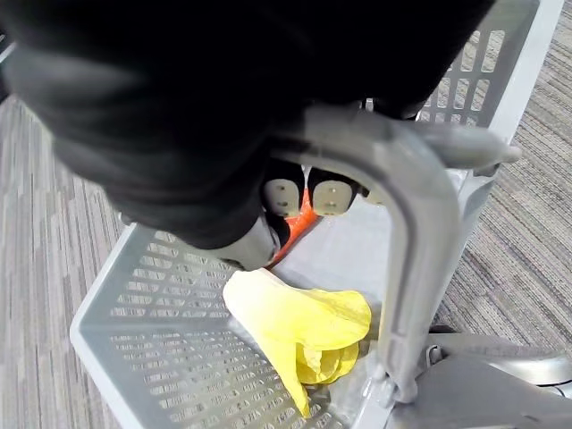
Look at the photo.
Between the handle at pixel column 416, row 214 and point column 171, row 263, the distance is 30.2 centimeters.
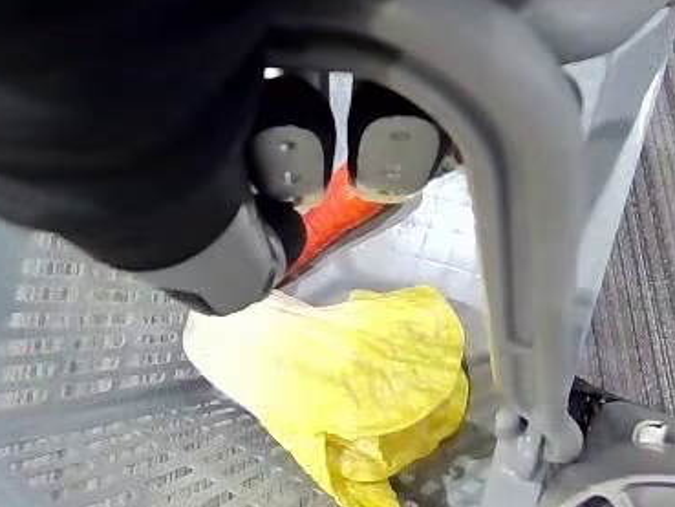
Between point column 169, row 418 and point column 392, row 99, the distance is 32.2 centimeters.
